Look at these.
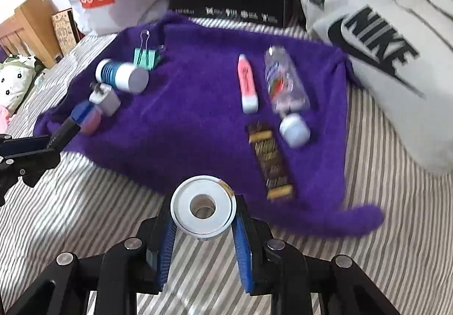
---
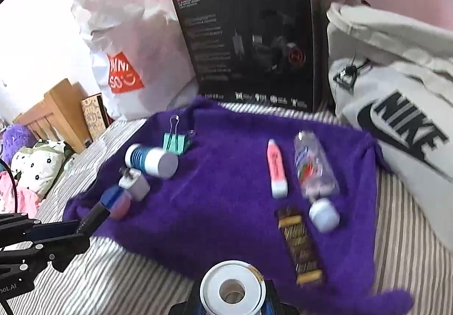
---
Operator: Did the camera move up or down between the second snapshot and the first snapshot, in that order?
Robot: down
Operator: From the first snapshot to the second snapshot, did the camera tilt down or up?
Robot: up
